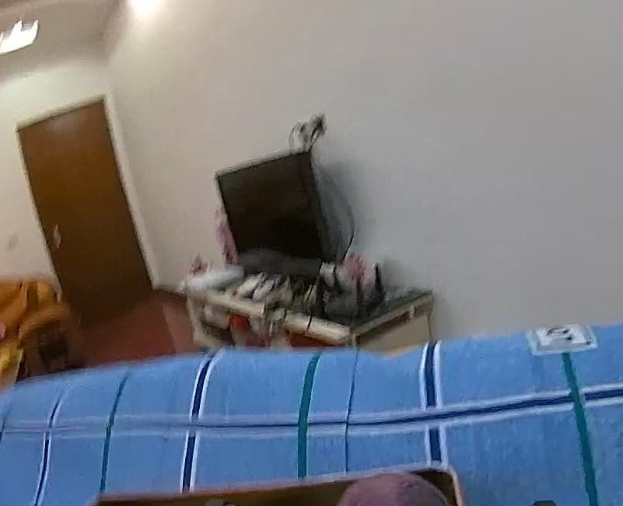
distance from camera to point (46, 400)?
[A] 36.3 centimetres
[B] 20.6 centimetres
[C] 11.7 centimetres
A

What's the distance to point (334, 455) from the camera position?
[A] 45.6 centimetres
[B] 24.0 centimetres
B

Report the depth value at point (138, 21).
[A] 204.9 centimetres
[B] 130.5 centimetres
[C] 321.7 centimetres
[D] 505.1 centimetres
C

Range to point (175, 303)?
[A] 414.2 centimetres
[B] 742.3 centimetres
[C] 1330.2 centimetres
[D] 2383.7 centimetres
A

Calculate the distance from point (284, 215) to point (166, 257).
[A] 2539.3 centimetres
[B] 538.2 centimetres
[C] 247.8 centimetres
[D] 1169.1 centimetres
C

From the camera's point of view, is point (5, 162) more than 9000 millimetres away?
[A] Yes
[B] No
B

